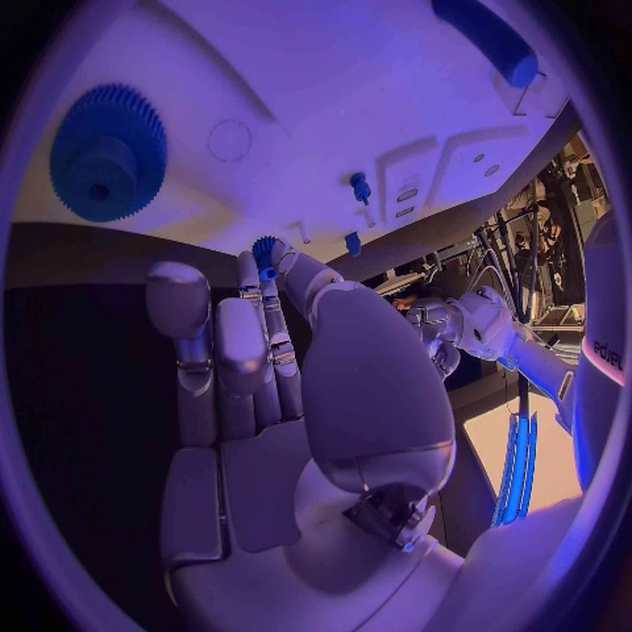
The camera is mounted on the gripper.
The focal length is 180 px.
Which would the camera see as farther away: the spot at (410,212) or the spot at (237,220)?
The more distant is the spot at (410,212).
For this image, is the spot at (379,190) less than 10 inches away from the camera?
yes
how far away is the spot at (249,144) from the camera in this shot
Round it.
It's about 3 inches away.
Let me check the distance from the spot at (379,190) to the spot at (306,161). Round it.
Around 3 inches, point to point.
